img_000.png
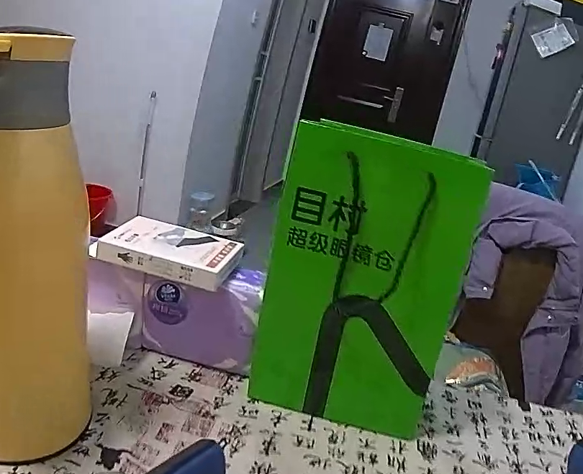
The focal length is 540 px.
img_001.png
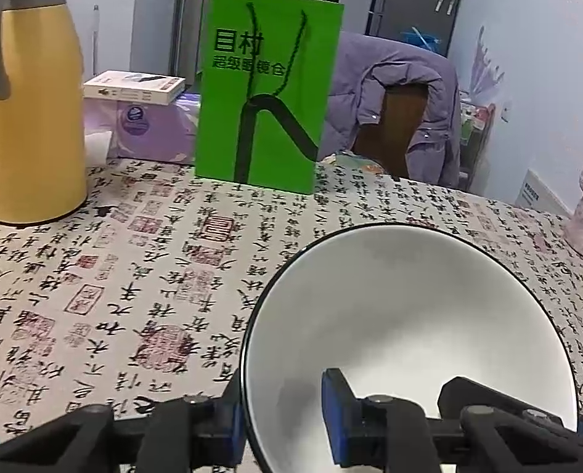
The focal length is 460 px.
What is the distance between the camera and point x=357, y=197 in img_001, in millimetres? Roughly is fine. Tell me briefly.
Looks like 711 mm.

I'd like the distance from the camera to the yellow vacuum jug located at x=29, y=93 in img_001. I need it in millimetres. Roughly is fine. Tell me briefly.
Looks like 430 mm.

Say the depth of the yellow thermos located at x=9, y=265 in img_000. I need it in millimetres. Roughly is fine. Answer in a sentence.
It's roughly 336 mm from the lens.

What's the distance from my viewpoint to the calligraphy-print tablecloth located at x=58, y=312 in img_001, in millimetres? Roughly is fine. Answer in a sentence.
It's about 391 mm away.

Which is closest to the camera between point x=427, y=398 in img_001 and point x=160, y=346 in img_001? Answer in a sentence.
The closer one is point x=427, y=398 in img_001.

